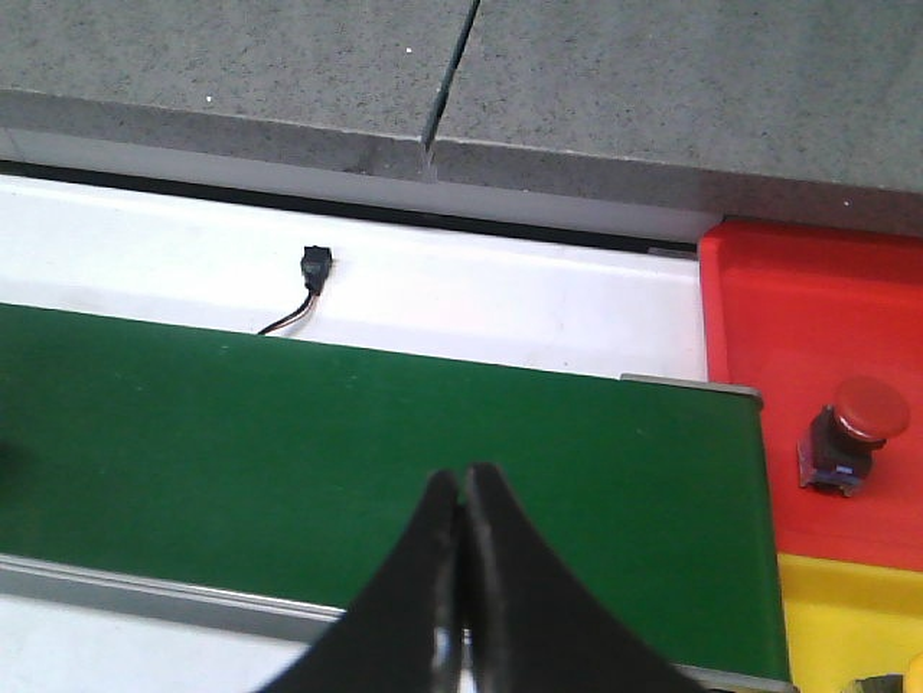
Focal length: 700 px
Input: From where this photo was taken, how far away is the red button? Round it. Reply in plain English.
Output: The camera is 0.38 metres from the red button.
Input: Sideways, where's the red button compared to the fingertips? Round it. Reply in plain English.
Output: Around 0.22 metres right.
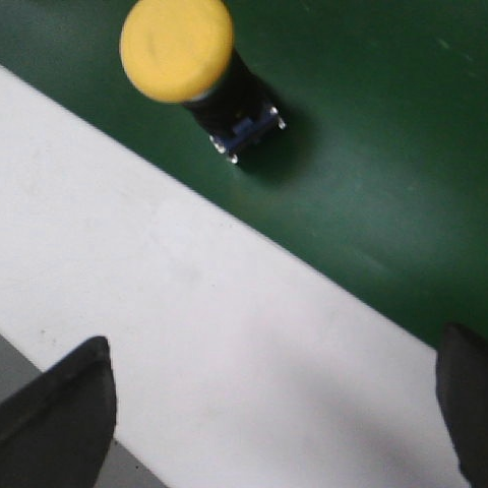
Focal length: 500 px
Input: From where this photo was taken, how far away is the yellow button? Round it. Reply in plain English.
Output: The camera is 0.16 metres from the yellow button.
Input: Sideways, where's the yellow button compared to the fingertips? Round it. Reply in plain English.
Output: Around 0.03 metres left.
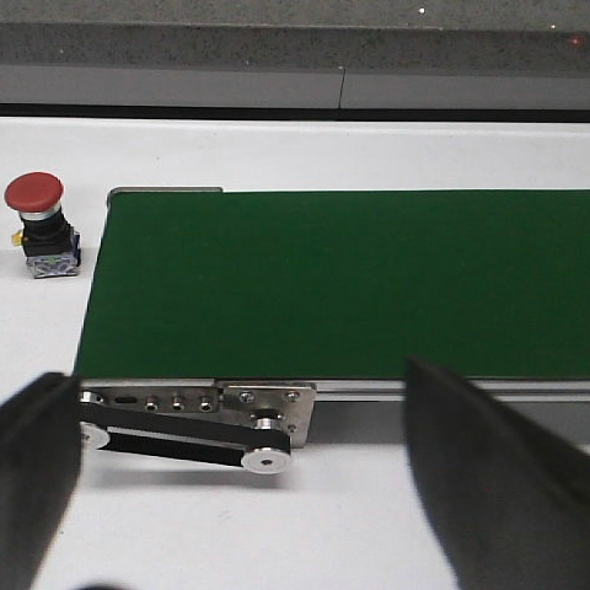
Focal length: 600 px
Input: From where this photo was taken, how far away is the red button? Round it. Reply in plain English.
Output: The camera is 0.41 metres from the red button.
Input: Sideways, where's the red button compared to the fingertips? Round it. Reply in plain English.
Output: Around 0.14 metres left.
